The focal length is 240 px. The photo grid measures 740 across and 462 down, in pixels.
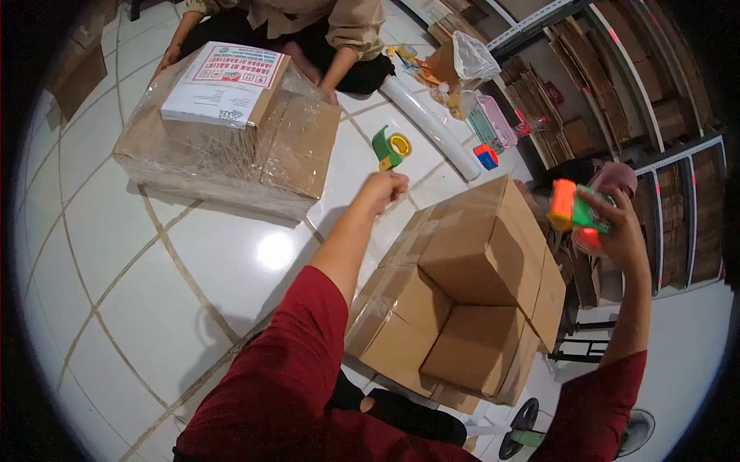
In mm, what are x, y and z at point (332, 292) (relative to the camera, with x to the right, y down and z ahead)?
(-60, 79, 299)

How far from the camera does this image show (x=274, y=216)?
1.676 feet

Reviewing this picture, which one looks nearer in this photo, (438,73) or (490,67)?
(490,67)

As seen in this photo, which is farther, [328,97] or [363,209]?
[328,97]

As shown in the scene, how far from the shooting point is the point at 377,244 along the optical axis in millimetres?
660

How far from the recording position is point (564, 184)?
0.256m

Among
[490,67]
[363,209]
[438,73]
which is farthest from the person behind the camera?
[438,73]

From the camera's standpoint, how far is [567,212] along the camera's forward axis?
0.239 m

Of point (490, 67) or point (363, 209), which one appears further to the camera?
point (490, 67)

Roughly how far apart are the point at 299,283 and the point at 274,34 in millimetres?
691

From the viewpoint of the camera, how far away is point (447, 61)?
0.881m

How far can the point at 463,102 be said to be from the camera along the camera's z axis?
3.070ft

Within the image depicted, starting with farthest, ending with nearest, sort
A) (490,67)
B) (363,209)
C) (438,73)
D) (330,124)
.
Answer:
(438,73)
(490,67)
(330,124)
(363,209)

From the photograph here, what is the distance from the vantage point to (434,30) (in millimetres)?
981

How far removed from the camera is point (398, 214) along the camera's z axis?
0.697 meters

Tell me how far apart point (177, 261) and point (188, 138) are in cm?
27.3

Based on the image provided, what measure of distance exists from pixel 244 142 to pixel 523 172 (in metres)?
1.440

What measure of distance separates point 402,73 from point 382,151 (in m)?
0.487

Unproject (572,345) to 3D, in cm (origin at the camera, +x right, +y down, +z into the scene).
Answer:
(135.5, 79.4, 108.6)

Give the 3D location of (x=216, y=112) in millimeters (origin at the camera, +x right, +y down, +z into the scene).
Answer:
(-211, -155, 226)

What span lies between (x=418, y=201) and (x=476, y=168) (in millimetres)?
357

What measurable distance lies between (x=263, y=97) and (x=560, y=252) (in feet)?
4.123

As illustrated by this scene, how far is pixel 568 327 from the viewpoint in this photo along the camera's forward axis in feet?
3.948
